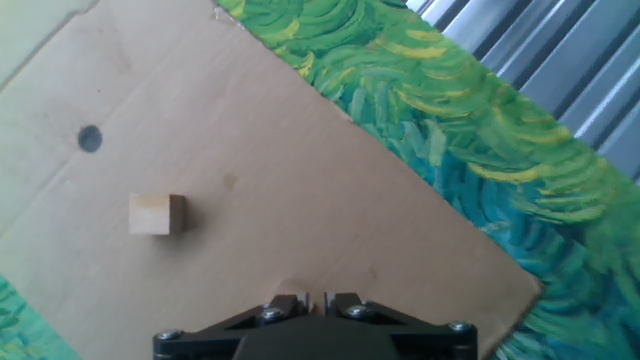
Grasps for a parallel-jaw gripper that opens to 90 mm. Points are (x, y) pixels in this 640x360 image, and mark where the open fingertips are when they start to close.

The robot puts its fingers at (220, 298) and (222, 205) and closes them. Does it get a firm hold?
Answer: No

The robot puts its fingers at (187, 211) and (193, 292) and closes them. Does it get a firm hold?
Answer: No

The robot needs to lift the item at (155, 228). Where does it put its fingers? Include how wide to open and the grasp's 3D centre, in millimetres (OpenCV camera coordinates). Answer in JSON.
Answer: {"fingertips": [[128, 214], [194, 214]], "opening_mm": 53, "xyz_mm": [-128, 31, 358]}

